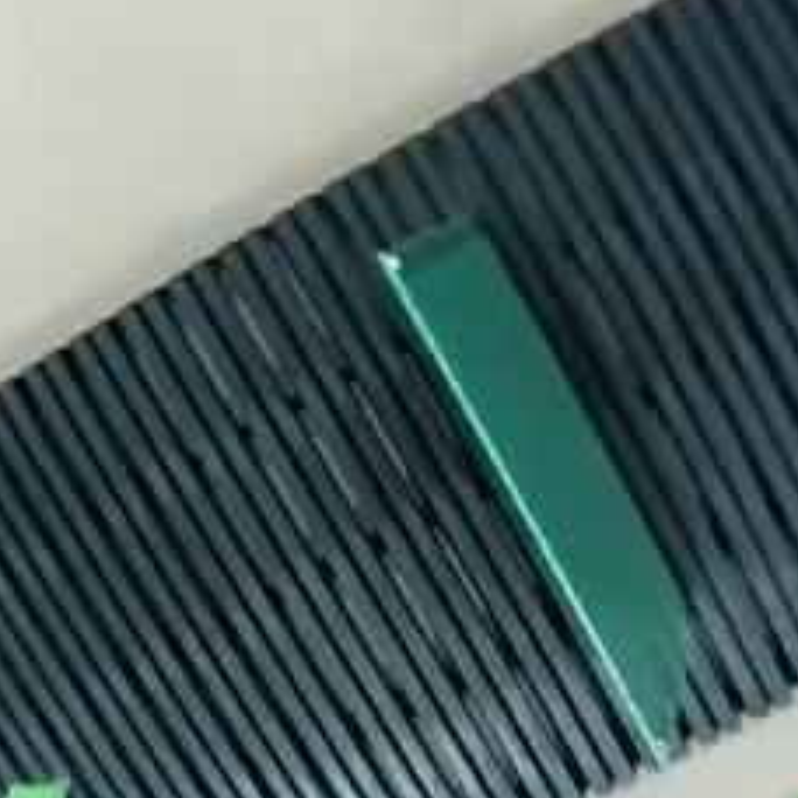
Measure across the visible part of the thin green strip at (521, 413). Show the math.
Actual span ≈ 12.5 cm
Opposite edges: (423, 231), (680, 708)
Span in the image = √((680 − 423)² + (708 − 231)²) = 542 px
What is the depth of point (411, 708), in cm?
33.9
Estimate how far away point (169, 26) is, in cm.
32.6
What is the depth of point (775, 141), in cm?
30.0
